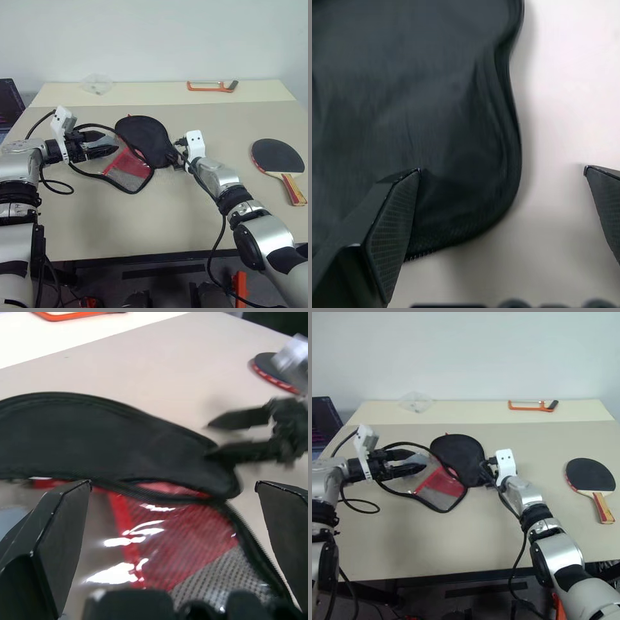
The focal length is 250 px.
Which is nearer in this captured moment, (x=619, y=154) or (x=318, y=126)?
(x=619, y=154)

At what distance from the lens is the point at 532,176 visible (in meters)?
0.107

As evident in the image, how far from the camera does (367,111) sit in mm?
134

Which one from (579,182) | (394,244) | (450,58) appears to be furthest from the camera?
(450,58)

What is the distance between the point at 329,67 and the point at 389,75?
0.047 metres

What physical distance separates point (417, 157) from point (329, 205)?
4.5 centimetres

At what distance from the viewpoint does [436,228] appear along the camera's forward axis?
95 mm

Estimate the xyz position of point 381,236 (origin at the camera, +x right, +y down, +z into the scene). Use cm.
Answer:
(-2.2, 2.2, 6.8)

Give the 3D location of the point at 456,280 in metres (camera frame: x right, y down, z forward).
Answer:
(-0.003, 0.048, 0.095)

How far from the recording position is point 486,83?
121 millimetres

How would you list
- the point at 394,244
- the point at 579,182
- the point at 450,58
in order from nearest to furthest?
1. the point at 394,244
2. the point at 579,182
3. the point at 450,58

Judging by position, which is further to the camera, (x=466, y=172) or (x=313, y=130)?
(x=313, y=130)

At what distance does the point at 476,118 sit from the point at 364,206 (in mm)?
62

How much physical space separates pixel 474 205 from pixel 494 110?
0.144 ft

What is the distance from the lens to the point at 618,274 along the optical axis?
8.4cm

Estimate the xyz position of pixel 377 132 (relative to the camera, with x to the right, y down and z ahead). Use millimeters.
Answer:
(-44, -11, 128)

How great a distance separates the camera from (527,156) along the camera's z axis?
111 millimetres

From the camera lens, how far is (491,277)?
0.307 ft

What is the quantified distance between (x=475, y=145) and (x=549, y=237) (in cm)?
4.7

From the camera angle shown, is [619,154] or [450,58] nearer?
[619,154]

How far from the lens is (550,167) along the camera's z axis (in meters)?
0.107

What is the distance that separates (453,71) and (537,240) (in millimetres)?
90

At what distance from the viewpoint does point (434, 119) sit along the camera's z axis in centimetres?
12.0
